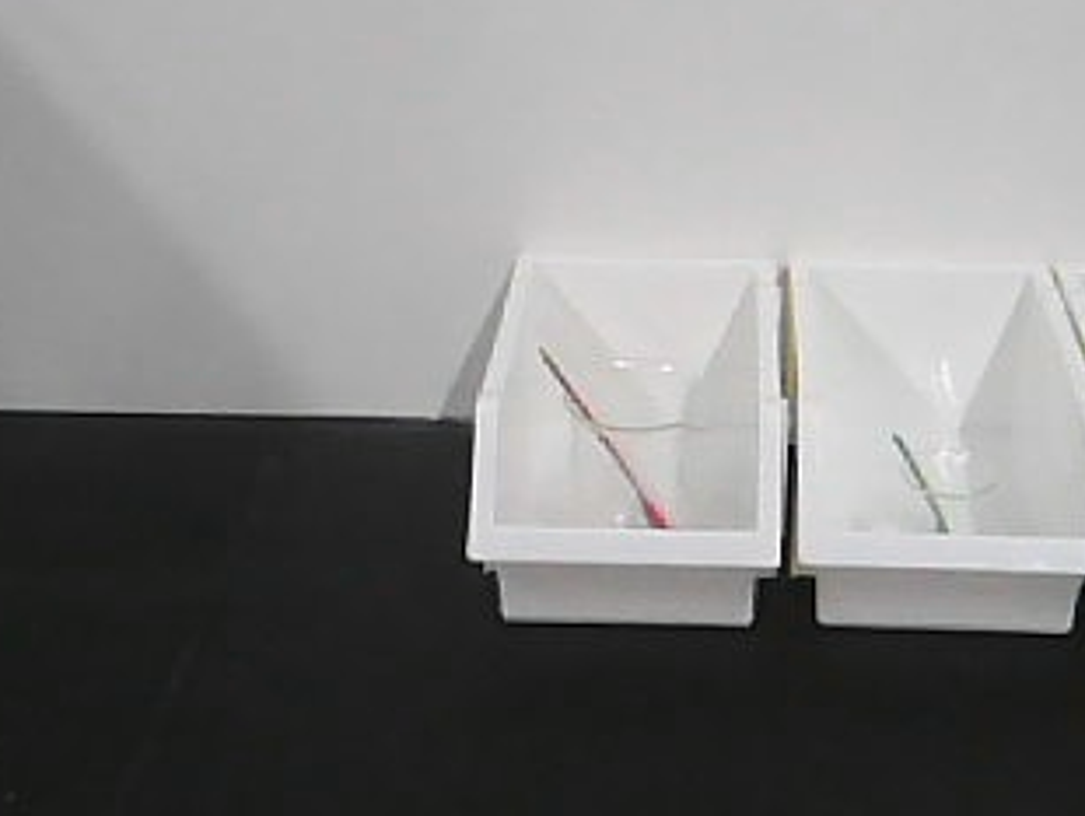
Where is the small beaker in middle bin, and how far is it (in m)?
(936, 481), 0.987 m
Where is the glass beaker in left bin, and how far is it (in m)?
(631, 411), 1.046 m
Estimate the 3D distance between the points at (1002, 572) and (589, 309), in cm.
31.2
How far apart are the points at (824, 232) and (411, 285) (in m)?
0.251
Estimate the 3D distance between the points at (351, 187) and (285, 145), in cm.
4.5
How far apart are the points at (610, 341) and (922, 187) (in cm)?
20.7
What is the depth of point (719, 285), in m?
1.020
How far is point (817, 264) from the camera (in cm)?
101.9
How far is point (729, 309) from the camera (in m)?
1.024
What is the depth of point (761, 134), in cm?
99.6
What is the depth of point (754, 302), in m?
1.015
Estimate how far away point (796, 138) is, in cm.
99.5
